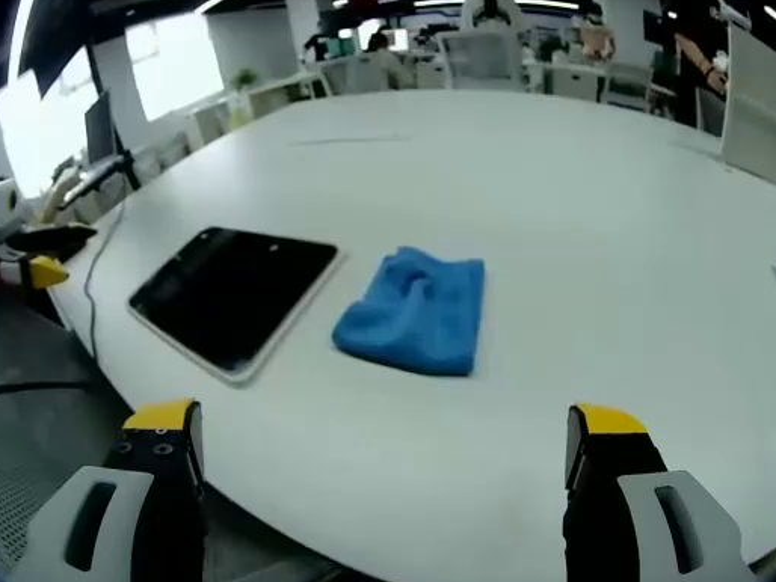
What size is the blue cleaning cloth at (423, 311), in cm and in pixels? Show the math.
Actual size ≈ 8.8 cm
Edges: (360, 300), (479, 321)
Apparent size = √((479 - 360)² + (321 - 300)²) = 121 px
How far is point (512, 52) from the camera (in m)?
1.304
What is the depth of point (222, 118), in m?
3.884
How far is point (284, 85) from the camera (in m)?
3.644
